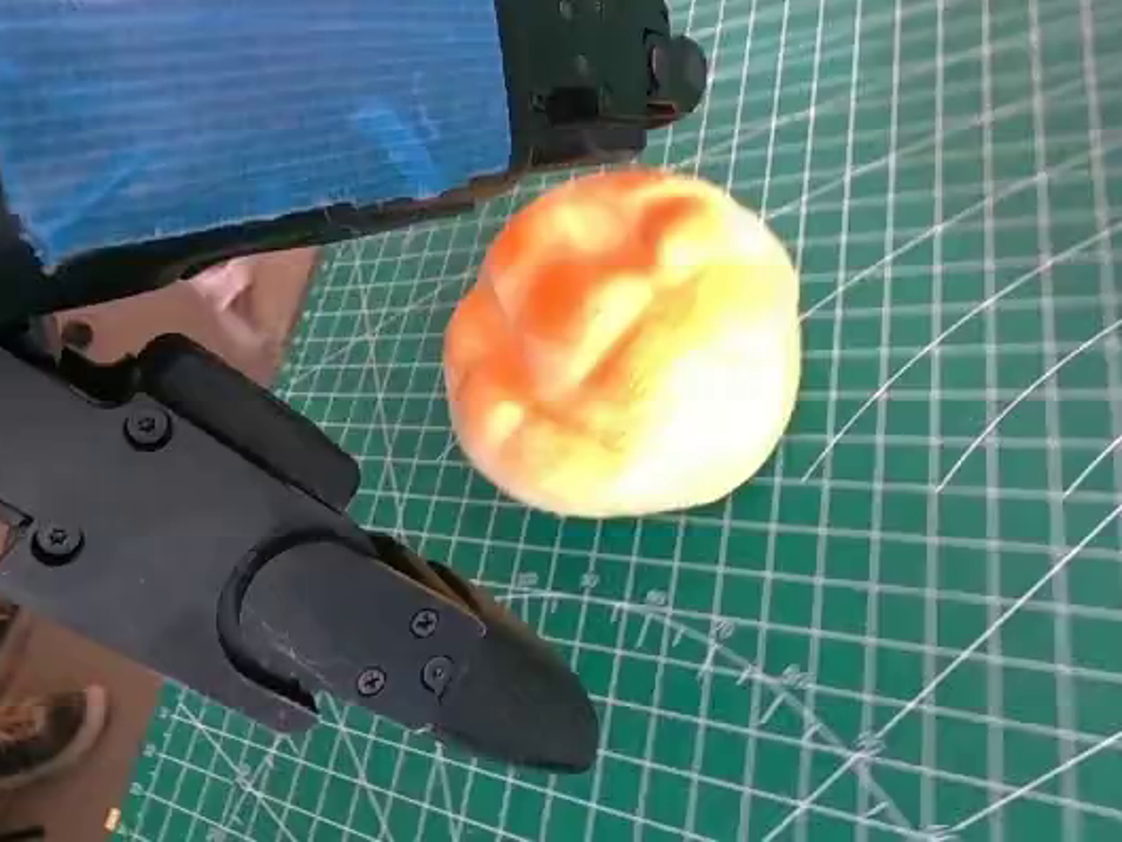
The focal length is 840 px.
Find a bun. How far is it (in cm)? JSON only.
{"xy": [624, 342], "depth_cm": 15.6}
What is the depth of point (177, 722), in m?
0.227
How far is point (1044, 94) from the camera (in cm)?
18.1
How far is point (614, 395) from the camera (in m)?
0.156
